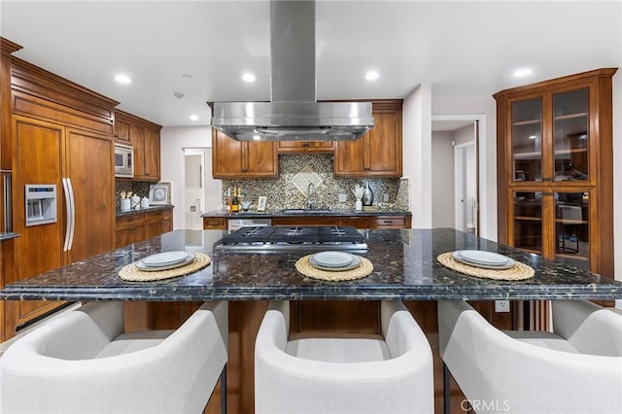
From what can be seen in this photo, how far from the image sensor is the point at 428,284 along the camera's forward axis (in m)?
1.02

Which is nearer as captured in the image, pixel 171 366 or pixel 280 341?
pixel 171 366

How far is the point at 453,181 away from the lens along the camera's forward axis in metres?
6.08

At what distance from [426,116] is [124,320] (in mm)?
3179

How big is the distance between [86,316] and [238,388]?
2.29 feet

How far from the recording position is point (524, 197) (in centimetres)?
346

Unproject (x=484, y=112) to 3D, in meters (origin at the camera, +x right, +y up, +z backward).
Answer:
(2.19, 1.20, -3.67)

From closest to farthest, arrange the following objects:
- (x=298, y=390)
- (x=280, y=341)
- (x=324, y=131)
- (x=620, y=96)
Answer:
(x=298, y=390), (x=280, y=341), (x=324, y=131), (x=620, y=96)

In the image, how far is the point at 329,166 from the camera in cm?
429

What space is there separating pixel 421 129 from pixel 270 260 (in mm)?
2538

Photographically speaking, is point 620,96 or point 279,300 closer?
point 279,300

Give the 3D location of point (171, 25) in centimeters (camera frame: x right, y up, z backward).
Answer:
(-99, 128, -205)

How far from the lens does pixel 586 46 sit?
2418 millimetres

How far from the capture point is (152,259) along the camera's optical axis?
48.3 inches

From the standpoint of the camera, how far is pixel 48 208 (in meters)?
2.77

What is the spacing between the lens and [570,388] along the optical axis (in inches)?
27.4

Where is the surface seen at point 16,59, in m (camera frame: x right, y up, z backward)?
(-2.55, 1.27, -2.51)

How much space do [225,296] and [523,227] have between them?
3789 mm

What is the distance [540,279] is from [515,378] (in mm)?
477

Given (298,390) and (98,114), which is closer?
(298,390)

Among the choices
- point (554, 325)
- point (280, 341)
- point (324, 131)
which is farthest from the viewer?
point (324, 131)

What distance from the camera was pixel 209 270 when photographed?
121 centimetres

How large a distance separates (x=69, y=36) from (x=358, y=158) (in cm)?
307
